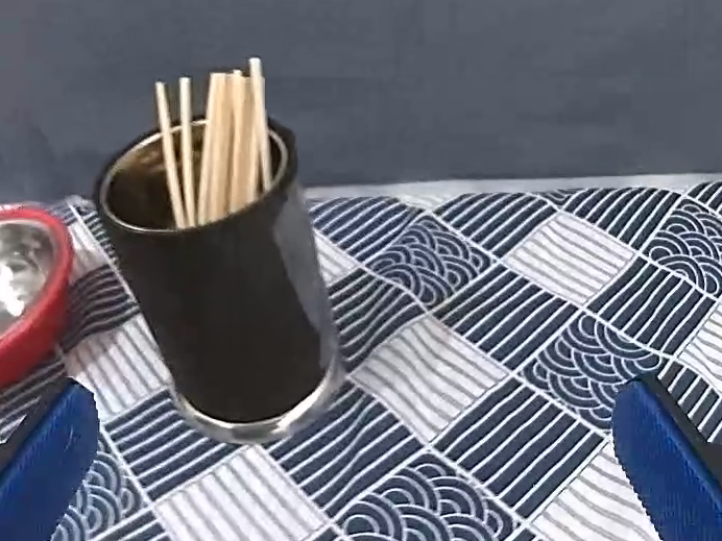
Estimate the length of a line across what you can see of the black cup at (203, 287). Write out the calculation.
Real size ≈ 9.6 cm
Endpoints: (138, 301), (318, 263)
Size in the image = √((318 − 138)² + (301 − 263)²) = 184 px
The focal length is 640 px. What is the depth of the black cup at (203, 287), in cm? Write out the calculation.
Distance = focal length × real size ÷ size in the image = 640 × 9.6 ÷ 184 = 33.4 cm
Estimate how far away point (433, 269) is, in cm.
47.0
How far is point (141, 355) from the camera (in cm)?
43.4
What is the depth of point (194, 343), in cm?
32.7
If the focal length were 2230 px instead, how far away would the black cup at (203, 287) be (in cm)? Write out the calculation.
Distance = focal length × real size ÷ size in the image = 2230 × 9.6 ÷ 184 = 116.3 cm
